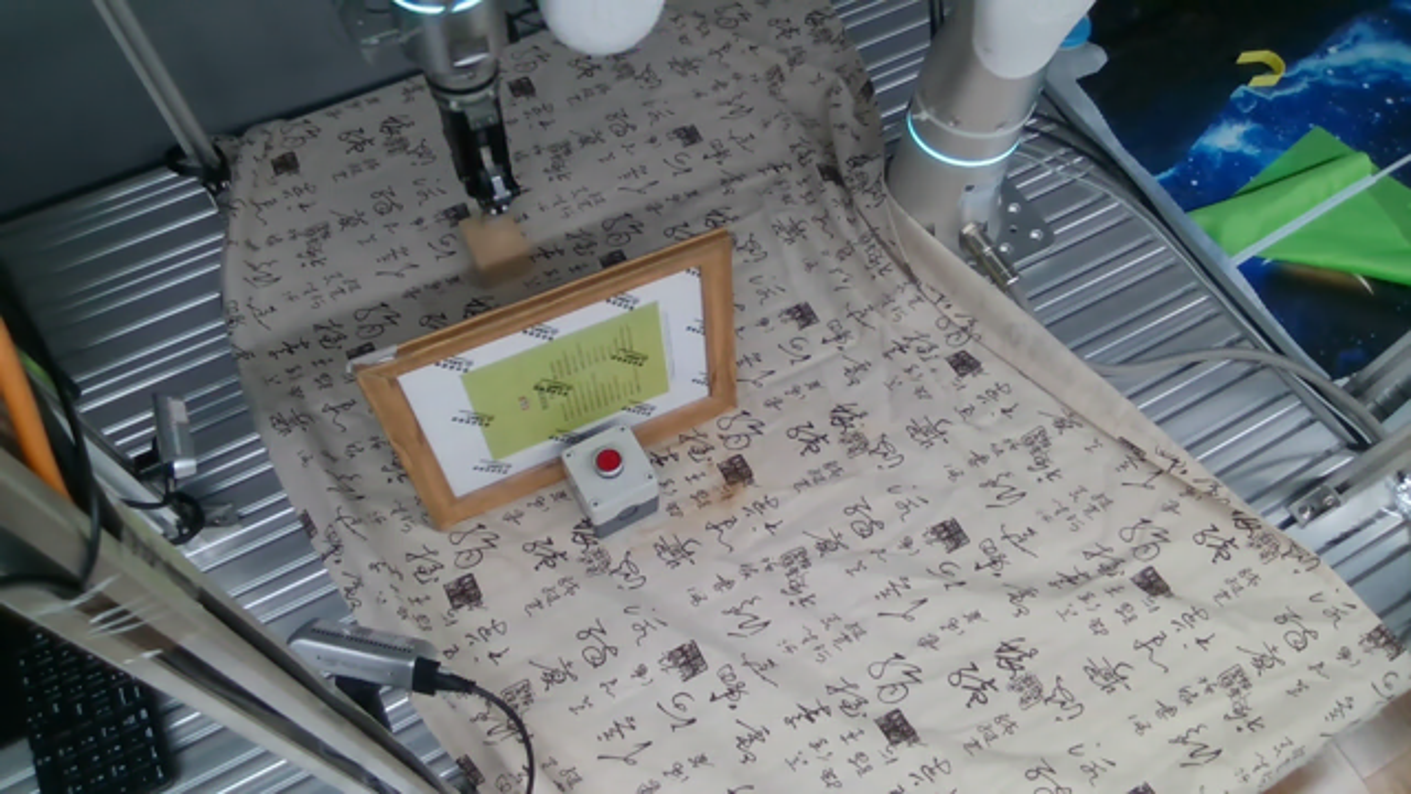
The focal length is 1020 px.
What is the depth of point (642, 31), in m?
0.803
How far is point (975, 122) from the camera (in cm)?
102.8
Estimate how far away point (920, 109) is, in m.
1.066
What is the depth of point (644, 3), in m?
0.778
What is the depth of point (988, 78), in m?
0.976
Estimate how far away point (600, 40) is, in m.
0.794
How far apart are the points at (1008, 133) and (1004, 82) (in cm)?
8.4
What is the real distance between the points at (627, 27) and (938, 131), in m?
0.405
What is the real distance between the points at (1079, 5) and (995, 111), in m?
0.132
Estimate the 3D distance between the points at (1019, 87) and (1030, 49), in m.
0.051
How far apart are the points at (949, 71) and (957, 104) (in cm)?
3.6
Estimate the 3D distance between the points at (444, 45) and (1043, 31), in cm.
53.7
